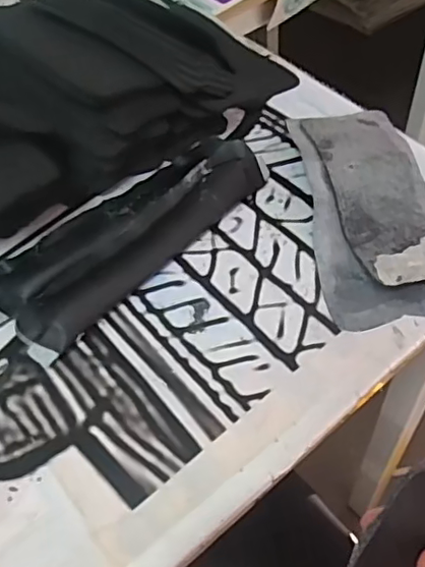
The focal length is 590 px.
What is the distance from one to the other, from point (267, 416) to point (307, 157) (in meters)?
0.22

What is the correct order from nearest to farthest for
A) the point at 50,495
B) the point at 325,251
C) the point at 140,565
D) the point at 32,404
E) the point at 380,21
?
the point at 140,565 < the point at 50,495 < the point at 32,404 < the point at 325,251 < the point at 380,21

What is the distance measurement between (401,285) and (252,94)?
0.26 meters

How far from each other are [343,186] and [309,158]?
36 millimetres

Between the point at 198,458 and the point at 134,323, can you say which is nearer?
the point at 198,458

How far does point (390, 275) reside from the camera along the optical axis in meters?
0.40

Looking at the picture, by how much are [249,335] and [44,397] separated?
0.14m

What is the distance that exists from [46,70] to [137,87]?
0.246ft

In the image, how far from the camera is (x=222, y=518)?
333 mm

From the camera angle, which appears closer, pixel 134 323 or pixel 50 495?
pixel 50 495

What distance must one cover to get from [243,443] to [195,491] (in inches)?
1.58

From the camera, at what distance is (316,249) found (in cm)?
44.3

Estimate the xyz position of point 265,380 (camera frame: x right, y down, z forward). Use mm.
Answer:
(35, 63, 381)

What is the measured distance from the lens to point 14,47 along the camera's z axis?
0.49m

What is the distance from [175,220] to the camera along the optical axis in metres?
0.46

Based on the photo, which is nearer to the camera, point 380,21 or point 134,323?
point 134,323

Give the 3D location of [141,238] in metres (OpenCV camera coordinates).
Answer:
(-0.054, -0.034, 0.454)

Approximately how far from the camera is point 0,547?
1.096 ft

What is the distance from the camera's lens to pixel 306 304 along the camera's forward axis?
41.5cm

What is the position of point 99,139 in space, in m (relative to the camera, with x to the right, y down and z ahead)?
(-0.088, -0.112, 0.464)

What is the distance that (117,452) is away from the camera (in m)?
0.36

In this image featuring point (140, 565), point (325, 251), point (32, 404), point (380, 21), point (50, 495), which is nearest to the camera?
point (140, 565)

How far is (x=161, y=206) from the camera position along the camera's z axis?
1.522 ft
